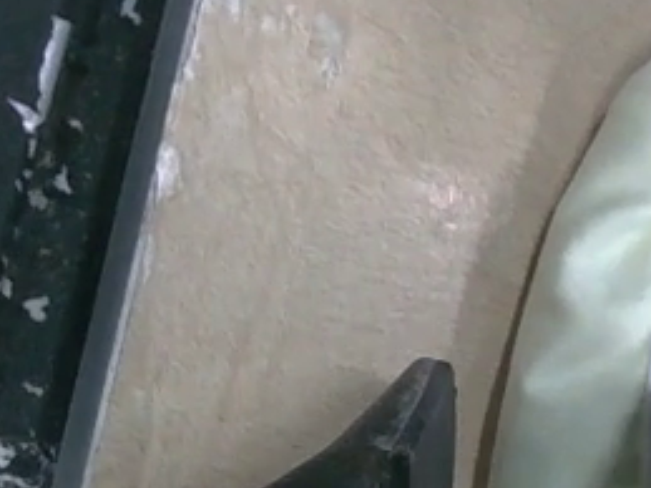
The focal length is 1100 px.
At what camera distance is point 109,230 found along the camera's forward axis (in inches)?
5.64

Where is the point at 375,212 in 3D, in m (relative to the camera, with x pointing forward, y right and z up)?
(0.157, 0.008, 0.004)

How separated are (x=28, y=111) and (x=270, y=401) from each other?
46 mm

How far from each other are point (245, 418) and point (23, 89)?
1.90 inches

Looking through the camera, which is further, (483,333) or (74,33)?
(483,333)

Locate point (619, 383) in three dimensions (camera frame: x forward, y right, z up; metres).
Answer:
(0.152, 0.042, -0.020)

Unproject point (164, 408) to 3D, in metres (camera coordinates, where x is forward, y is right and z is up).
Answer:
(0.145, -0.019, -0.021)

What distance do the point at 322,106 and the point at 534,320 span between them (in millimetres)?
43

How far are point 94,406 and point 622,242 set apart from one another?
7.5cm

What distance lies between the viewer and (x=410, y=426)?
0.114 meters

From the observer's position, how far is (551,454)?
0.153 meters

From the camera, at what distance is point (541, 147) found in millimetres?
167

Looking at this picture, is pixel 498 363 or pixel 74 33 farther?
pixel 498 363

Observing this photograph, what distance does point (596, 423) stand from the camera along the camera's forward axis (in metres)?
0.152

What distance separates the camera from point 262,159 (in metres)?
0.151

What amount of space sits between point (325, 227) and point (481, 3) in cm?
4.2

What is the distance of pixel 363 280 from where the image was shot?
155mm

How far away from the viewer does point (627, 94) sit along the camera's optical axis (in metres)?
0.168

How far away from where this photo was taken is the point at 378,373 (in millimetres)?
156
